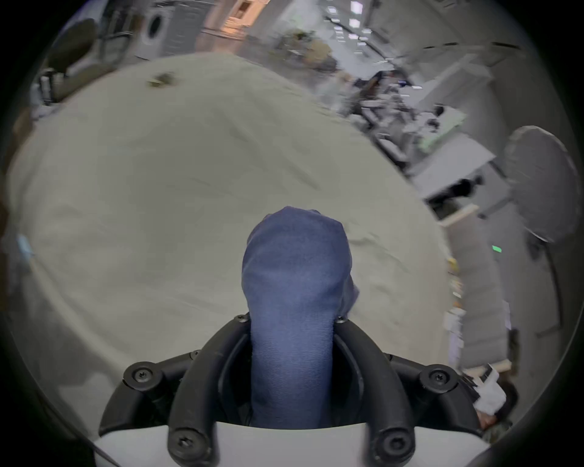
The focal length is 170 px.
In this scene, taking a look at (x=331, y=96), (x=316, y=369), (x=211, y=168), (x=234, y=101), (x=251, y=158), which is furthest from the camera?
(x=331, y=96)

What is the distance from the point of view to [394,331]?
12.28 inches

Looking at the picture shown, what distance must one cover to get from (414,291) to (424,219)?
0.596m

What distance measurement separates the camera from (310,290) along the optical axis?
86mm

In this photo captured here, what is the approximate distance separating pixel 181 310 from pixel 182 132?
0.309 metres

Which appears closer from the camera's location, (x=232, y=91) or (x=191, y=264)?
(x=191, y=264)

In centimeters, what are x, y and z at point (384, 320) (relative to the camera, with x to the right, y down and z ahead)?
(19.6, 18.5, 30.8)

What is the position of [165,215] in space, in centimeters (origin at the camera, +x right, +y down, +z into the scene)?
(-17.0, -2.5, 19.1)

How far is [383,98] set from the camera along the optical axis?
2587mm

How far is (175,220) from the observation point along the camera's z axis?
0.197 meters

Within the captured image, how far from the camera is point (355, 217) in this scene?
39.7 centimetres

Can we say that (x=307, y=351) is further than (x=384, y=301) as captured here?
No

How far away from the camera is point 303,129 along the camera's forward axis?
0.473m

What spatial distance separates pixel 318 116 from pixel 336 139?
0.145 metres

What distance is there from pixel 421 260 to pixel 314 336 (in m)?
0.670

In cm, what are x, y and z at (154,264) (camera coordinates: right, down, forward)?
(-16.5, 3.6, 16.3)

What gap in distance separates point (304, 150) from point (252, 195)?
22.7 cm

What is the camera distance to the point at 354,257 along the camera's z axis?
0.334 metres

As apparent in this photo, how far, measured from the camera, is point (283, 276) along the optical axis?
0.090 m

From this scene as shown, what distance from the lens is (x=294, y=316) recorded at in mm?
78

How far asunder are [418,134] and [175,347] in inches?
128.52

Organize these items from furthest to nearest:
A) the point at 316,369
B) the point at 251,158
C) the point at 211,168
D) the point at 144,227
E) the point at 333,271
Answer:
the point at 251,158 > the point at 211,168 > the point at 144,227 > the point at 333,271 > the point at 316,369
